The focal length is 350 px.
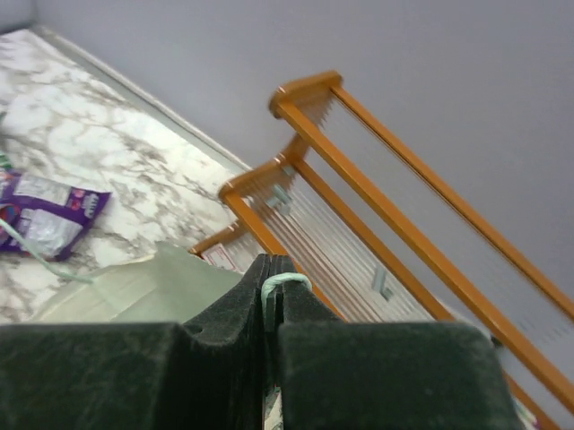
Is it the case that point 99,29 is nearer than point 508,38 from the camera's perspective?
No

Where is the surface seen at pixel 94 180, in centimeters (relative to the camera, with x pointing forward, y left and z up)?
(57.8, 32.0, 6.0)

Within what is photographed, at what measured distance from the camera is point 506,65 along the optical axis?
1.276 feet

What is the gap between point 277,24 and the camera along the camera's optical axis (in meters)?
0.496

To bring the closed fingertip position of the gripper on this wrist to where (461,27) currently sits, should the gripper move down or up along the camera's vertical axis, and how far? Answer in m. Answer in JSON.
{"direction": "up", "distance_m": 0.229}

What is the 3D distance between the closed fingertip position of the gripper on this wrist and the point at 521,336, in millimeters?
265

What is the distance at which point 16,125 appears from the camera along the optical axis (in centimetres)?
59.0

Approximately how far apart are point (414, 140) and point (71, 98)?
0.621m

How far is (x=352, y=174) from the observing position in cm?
33.7

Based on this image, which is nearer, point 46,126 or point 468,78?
point 468,78

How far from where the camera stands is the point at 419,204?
47.8cm

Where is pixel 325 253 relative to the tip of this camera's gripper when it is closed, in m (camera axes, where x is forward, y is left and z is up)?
(0.302, -0.053, -0.029)

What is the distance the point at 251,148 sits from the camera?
0.679 m

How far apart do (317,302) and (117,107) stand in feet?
2.366

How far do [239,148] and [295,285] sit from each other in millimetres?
618

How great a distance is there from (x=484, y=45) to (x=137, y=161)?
1.802ft

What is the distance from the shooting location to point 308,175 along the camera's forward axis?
1.663 feet

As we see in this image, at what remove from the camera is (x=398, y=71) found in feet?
1.482

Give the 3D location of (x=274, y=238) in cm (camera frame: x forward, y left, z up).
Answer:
(43.1, 1.7, -2.7)

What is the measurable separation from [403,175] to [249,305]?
1.195 feet

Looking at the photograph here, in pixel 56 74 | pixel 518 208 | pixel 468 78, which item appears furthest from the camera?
pixel 56 74

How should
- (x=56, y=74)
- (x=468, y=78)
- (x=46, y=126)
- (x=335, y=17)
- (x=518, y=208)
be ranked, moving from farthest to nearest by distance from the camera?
(x=56, y=74) > (x=46, y=126) > (x=518, y=208) > (x=335, y=17) > (x=468, y=78)

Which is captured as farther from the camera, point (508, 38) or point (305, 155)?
point (305, 155)

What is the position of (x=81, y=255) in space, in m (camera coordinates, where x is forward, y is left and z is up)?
(0.505, 0.300, -0.056)

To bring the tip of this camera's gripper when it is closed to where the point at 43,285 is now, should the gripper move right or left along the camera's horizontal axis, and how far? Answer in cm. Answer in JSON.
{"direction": "left", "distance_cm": 32.3}

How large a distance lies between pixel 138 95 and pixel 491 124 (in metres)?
0.642

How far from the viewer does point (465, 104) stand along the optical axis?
437mm
